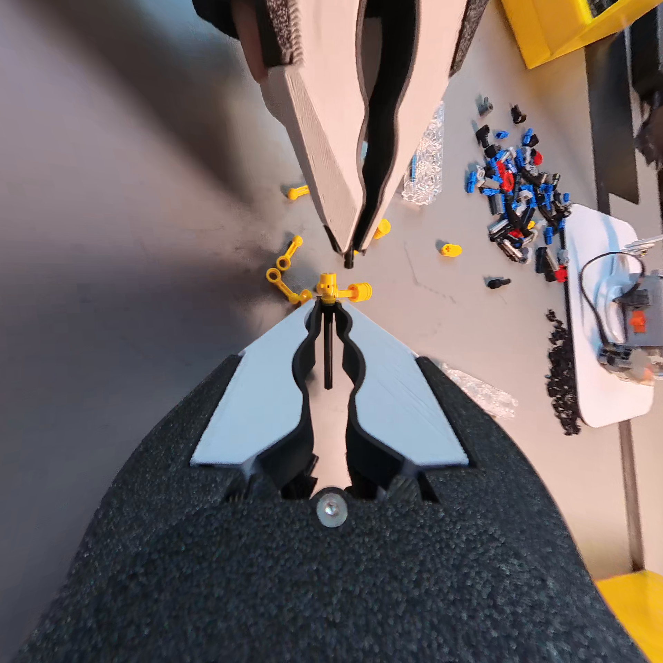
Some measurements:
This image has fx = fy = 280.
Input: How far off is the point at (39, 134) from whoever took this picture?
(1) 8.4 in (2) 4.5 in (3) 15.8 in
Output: (2)
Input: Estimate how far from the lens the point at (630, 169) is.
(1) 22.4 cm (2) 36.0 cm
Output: (2)
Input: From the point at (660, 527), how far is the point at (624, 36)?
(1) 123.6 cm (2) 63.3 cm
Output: (2)
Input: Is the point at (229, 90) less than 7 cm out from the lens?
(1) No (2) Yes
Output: (1)
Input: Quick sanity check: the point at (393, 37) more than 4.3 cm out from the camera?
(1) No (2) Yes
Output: (2)
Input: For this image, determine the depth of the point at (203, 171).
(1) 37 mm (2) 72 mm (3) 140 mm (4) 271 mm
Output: (3)
